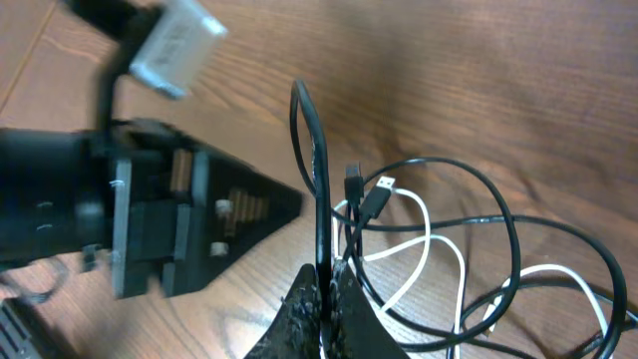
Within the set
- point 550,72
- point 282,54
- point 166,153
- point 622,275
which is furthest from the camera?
point 282,54

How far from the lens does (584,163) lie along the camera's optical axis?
9.70 inches

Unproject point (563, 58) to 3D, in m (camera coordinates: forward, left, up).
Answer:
(0.268, -0.207, 0.100)

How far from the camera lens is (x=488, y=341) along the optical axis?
24.5 centimetres

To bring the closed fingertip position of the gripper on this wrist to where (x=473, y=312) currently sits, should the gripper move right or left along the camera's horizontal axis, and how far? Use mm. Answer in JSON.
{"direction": "right", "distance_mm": 124}

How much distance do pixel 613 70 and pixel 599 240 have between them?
0.135 meters

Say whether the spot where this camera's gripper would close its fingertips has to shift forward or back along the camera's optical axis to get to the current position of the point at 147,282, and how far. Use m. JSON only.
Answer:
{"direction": "forward", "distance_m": 0.037}

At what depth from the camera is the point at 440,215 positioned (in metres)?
0.279

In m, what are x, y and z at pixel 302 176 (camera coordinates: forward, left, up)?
(0.334, 0.014, 0.002)

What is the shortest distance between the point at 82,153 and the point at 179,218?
52mm

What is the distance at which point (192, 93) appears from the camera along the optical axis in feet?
1.437

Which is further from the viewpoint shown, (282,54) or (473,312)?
(282,54)

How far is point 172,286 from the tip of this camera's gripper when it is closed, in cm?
7.5

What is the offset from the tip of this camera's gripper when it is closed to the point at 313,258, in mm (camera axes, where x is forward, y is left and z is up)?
(222, 2, -44)

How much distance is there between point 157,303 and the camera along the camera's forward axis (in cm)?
38.2

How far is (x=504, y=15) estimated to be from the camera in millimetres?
296

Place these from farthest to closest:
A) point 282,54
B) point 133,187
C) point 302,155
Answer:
point 282,54 > point 302,155 > point 133,187

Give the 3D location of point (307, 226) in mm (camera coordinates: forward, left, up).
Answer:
(326, 9, -49)

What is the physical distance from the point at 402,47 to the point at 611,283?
262 millimetres

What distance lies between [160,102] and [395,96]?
1.091 ft

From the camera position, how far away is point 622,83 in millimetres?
249

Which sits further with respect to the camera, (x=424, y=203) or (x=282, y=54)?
(x=282, y=54)

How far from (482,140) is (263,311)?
0.263 m

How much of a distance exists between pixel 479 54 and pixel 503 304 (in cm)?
21.7

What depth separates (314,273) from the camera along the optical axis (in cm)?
8.6

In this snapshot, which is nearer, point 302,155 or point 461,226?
point 461,226

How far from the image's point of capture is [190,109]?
433mm
